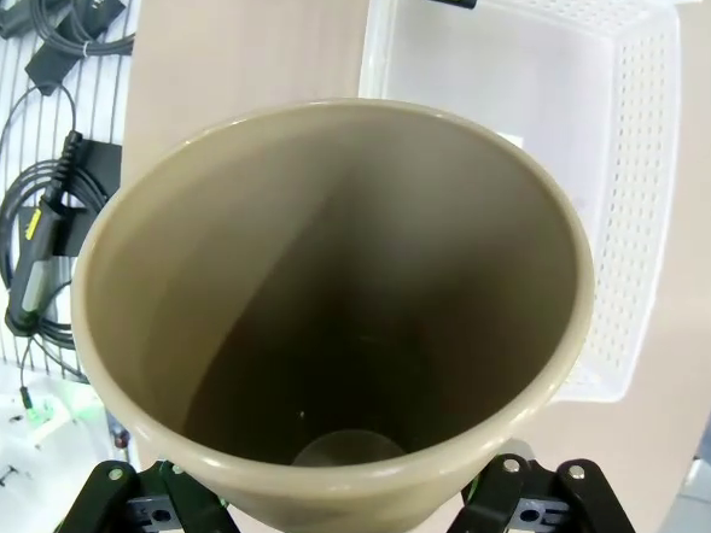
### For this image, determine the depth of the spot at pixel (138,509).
3.3 inches

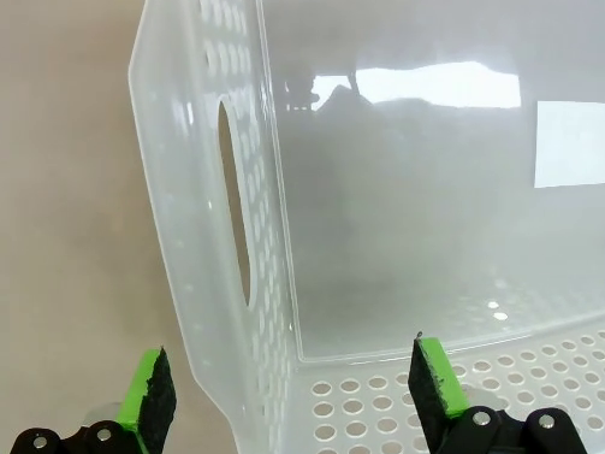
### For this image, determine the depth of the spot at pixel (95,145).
5.9 inches

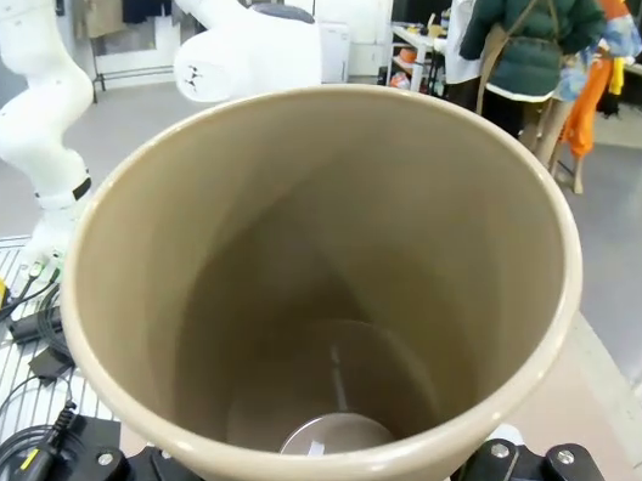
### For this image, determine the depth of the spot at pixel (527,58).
61.1 inches

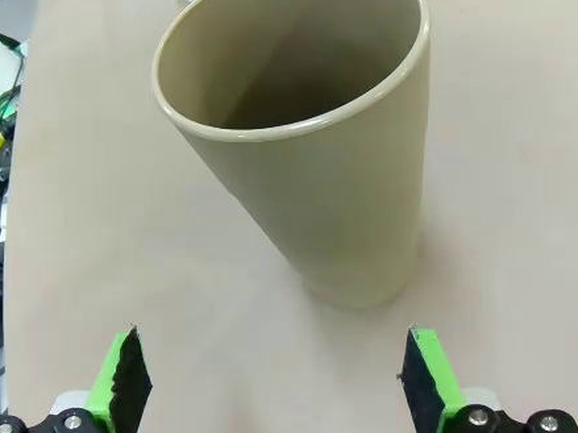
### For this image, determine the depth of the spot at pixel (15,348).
11.5 inches

